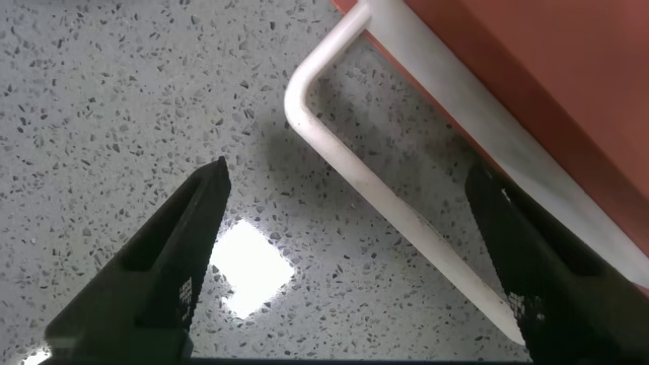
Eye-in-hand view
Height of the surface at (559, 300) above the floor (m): 0.098
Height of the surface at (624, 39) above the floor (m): 0.077
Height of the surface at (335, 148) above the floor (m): 0.043
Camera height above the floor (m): 0.166
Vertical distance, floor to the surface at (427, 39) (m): 0.053
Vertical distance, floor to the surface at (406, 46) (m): 0.047
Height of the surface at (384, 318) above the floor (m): 0.000
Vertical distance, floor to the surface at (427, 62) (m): 0.048
